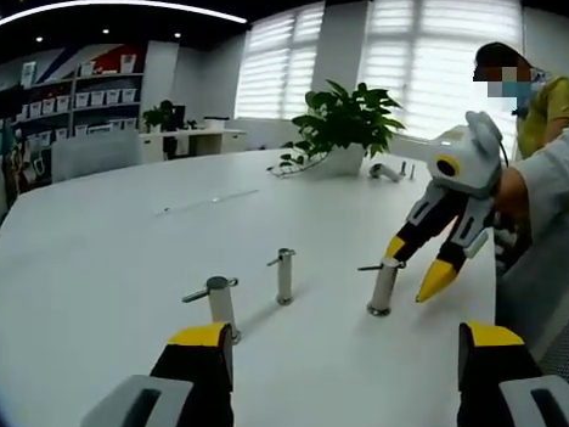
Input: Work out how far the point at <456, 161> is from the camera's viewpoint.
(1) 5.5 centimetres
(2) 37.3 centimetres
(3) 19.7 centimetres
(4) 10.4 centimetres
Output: 3
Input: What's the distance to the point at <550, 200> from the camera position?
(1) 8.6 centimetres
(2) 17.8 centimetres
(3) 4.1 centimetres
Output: 2
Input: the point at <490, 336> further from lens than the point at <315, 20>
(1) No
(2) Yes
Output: 1
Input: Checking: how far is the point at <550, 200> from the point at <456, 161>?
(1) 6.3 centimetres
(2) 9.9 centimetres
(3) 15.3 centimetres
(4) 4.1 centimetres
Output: 3
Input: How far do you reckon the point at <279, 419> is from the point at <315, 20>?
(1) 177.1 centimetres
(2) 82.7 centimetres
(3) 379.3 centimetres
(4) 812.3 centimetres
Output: 3
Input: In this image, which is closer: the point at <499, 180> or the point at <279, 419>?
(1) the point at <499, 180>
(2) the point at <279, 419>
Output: 2
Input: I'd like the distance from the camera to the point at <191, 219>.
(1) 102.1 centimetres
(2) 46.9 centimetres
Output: 2
